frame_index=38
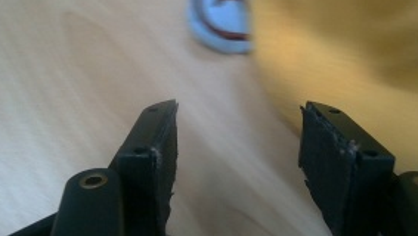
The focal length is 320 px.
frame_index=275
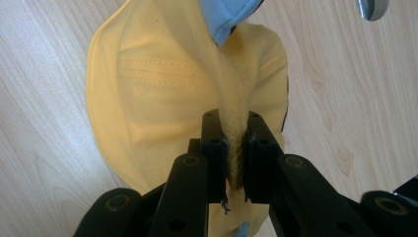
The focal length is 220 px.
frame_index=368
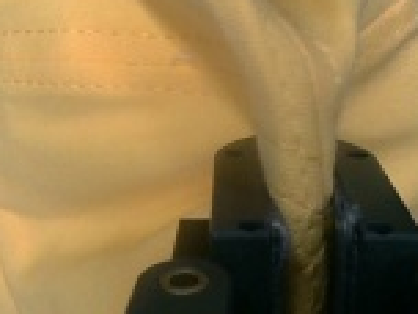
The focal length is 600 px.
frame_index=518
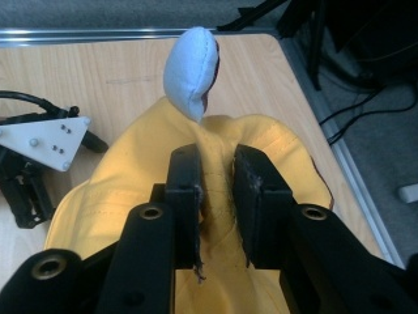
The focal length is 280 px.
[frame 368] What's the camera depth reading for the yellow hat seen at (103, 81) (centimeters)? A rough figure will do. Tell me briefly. Approximately 14 centimeters.
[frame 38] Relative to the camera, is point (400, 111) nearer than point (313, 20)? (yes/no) Yes.
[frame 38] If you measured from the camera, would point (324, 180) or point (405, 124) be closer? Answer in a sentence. Point (324, 180) sits closer.
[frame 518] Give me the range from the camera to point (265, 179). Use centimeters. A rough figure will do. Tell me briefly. 8 centimeters.
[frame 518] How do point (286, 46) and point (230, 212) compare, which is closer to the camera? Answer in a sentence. The nearer one is point (230, 212).
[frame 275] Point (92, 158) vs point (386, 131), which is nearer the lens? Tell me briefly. Should be point (92, 158).
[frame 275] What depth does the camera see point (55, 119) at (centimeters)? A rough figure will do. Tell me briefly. 18 centimeters.
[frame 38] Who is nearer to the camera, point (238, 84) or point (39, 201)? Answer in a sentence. It looks like point (39, 201) is nearer.
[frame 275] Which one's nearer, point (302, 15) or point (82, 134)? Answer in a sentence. Point (82, 134) is nearer the lens.
